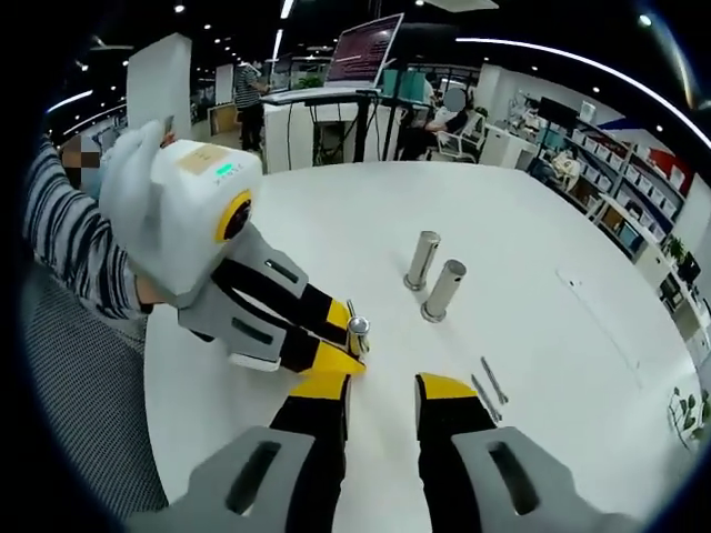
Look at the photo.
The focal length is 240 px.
How far does the held pin at pixel (358, 329) lie from the point of view of this shot (millimeters)? Format: JSON
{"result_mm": 138}

How far does point (339, 408) lie from the point of view of this shot (millimeters)? Format: JSON
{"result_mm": 80}

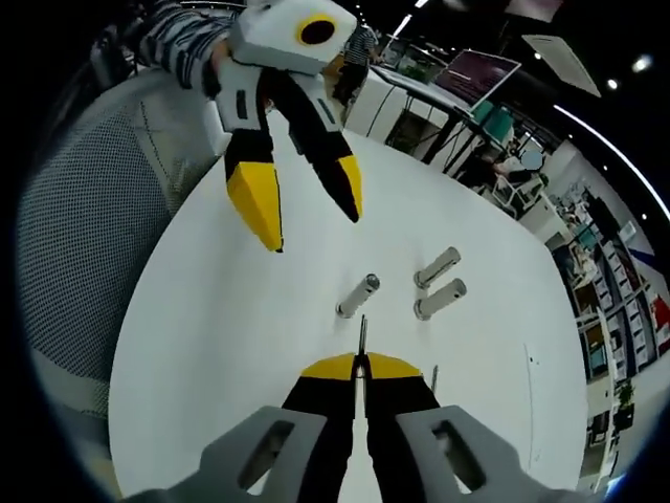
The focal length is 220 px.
How far does point (237, 226) lie from the point of view of this shot (millimeters)? Format: JSON
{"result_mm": 218}

How far does point (405, 375) lie from the point of view of this shot (millimeters)? Format: JSON
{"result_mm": 84}

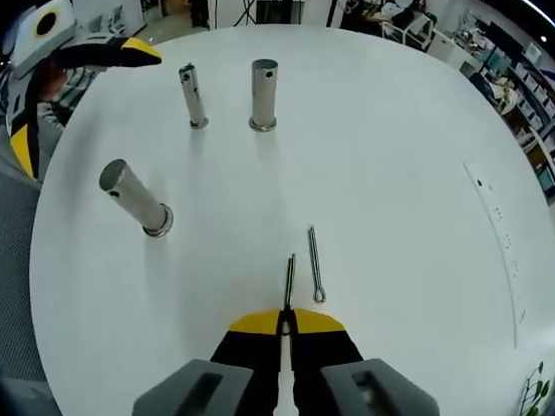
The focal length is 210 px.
How far does the spare at pixel (314, 264) lie from the point of view of this shot (millimeters)? Format: JSON
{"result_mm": 137}

How far does the bench at pixel (392, 121) lie from the point of view of this shot (millimeters)? Format: JSON
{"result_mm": 215}

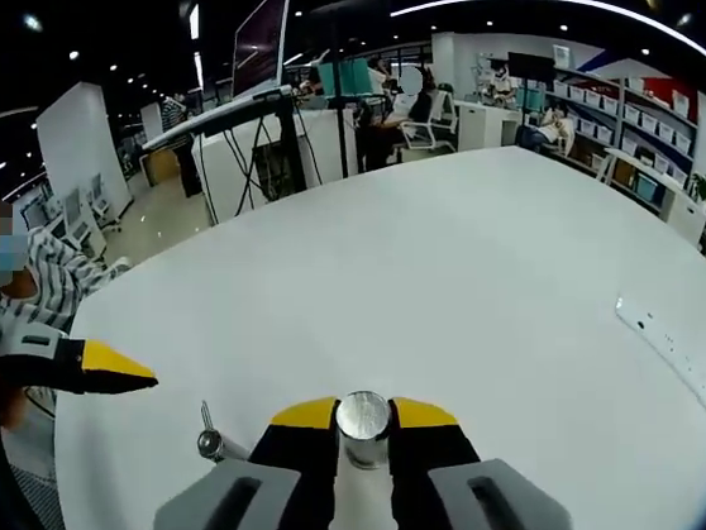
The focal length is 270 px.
How far does point (491, 316) lie from the point of view of this shot (millimeters)? Format: JSON
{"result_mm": 193}

How far does point (138, 227) lie from the point of view of this shot (millimeters)? Format: JSON
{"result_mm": 2430}

